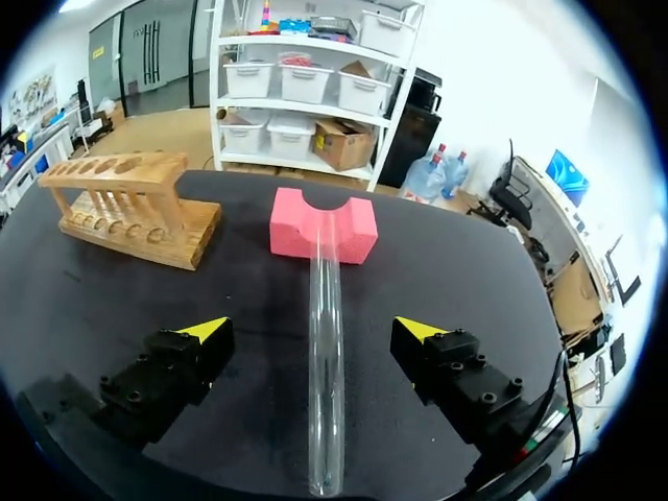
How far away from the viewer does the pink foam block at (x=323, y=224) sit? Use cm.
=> It's about 17.8cm away.
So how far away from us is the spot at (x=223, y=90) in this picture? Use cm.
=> About 118.7cm from the camera.
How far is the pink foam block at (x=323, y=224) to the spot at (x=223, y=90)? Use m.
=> Looks like 1.632m.
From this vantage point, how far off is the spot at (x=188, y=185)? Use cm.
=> Its depth is about 22.1cm.
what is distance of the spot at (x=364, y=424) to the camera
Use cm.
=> 10.4cm.
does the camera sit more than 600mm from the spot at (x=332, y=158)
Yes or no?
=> Yes.
